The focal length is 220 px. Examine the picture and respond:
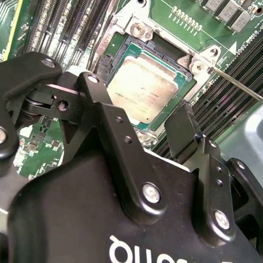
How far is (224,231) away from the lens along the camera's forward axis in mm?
74

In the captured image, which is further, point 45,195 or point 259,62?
point 259,62

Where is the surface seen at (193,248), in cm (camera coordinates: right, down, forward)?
(2.0, 3.8, 7.0)

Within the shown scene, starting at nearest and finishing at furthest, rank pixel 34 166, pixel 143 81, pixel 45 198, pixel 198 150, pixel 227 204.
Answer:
pixel 45 198
pixel 227 204
pixel 198 150
pixel 143 81
pixel 34 166

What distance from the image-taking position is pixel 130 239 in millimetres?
62

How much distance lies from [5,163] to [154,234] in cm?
4.9

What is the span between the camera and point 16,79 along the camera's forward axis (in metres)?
0.084

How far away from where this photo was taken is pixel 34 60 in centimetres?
10.1

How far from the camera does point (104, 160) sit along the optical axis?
0.080m

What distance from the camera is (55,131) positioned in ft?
0.586

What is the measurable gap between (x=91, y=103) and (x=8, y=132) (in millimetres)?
43

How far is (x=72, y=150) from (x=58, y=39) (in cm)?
7.1

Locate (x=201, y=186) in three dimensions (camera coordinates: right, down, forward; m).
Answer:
(0.029, 0.023, 0.092)

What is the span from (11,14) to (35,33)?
0.053ft

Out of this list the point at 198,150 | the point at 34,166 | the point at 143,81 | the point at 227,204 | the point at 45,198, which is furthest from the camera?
the point at 34,166

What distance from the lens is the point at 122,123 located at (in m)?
0.090

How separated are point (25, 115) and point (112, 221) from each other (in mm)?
75

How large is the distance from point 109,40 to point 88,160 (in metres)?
0.088

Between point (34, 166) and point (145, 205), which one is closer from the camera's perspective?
point (145, 205)

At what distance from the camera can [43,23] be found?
4.91 inches

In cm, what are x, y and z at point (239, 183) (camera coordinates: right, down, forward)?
(6.0, 2.9, 12.0)

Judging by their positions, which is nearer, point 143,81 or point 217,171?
point 217,171

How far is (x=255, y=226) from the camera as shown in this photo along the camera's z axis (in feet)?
0.344
